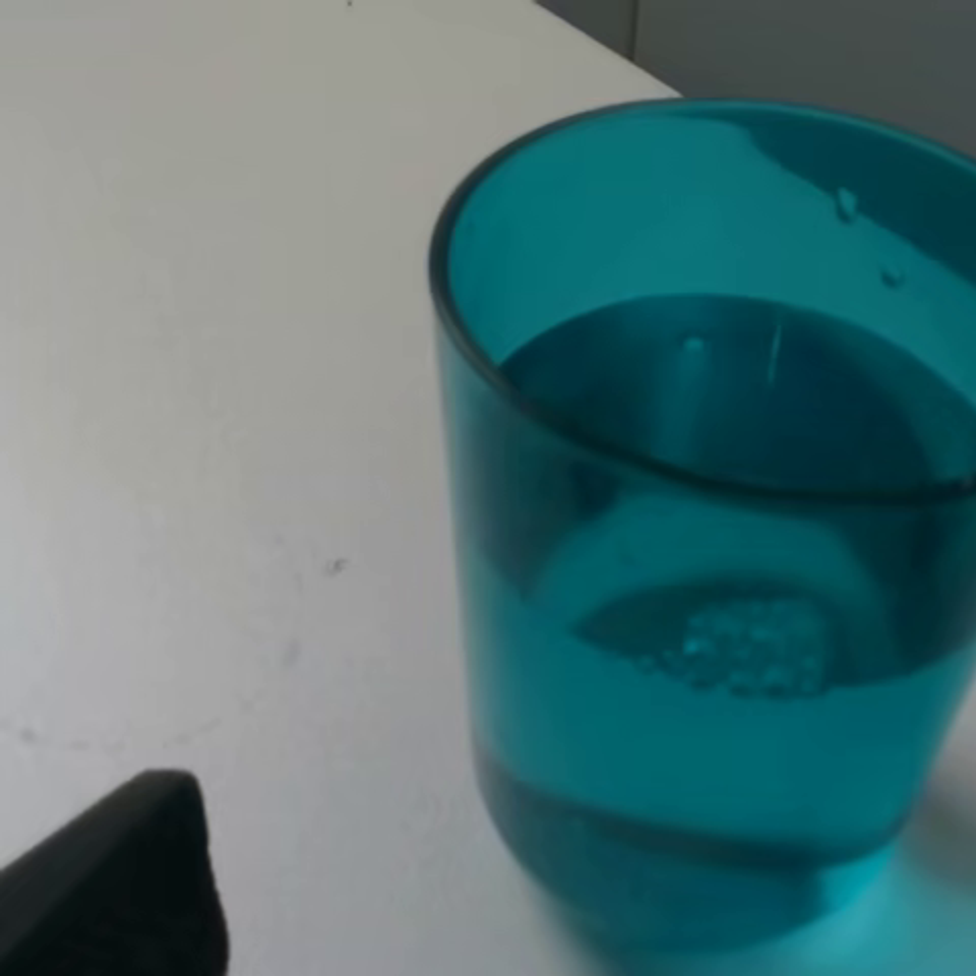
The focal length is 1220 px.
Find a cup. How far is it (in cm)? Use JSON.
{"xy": [773, 507], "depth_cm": 10.6}
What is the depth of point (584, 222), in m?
0.149
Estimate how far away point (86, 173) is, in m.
0.297
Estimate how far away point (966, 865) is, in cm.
18.9
